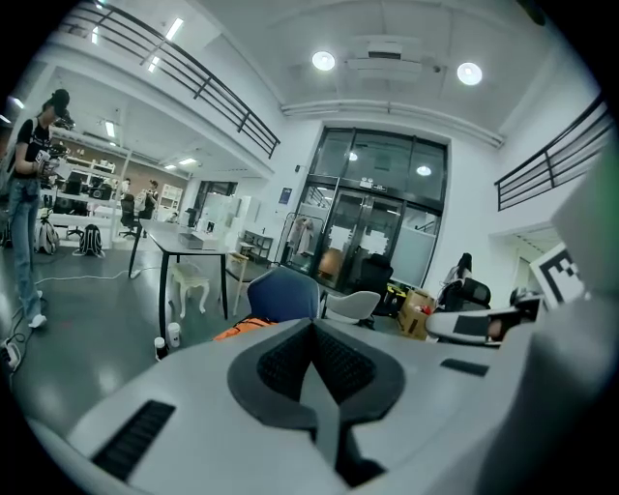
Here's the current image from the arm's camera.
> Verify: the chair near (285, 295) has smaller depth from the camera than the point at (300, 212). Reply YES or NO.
YES
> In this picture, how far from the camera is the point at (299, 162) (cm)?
about 373.9 centimetres
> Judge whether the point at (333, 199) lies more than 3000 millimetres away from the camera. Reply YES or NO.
YES
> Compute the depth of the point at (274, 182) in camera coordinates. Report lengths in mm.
about 3970 millimetres
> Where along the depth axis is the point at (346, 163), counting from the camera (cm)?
about 360.6 centimetres
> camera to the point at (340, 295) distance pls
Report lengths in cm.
about 322.1 centimetres
